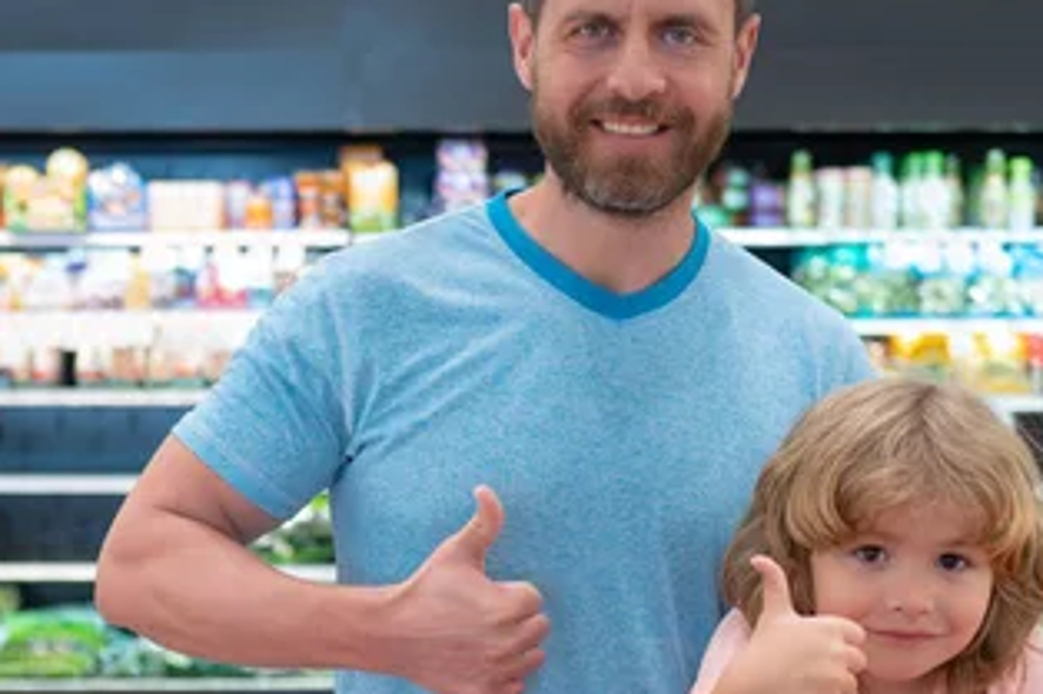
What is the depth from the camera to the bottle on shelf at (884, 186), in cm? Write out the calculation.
Opposite edges: (884, 152), (884, 230)
Real size across the line of sight: about 22.5 cm
Apparent size = 230 - 152 = 78 px
Focal length: about 1790 px
Depth = focal length * real size / apparent size = 1790 * 22.5 / 78 = 516.3 cm
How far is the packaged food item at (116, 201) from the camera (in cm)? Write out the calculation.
Opposite edges: (118, 162), (118, 232)
Real size across the line of sight: about 19.7 cm
Apparent size = 232 - 162 = 70 px
Depth = focal length * real size / apparent size = 1790 * 19.7 / 70 = 503.8 cm
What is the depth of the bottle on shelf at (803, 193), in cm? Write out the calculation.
Opposite edges: (798, 149), (801, 228)
Real size across the line of sight: about 22.6 cm
Apparent size = sqrt((801 - 798)^2 + (228 - 149)^2) = 79 px
Depth = focal length * real size / apparent size = 1790 * 22.6 / 79 = 512.1 cm
